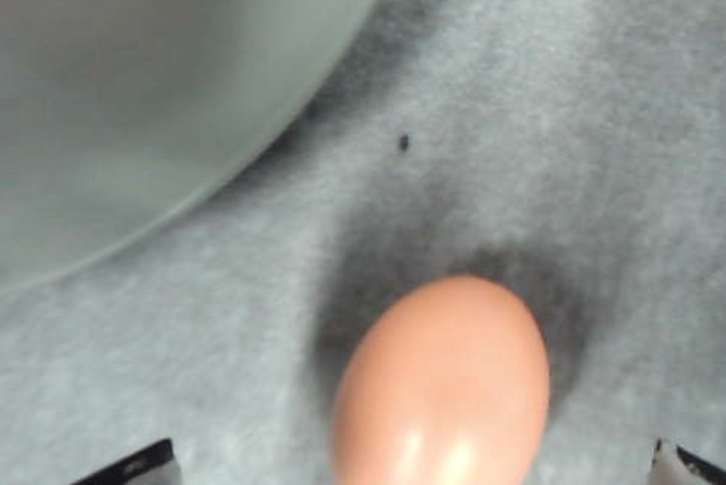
* **approach-axis distance from the jaw tips to the egg:** 0.005 m
* **L/R offset from the fingertips to the egg:** 0.005 m to the right
* **tool-frame up/down offset to the egg:** 0.013 m up
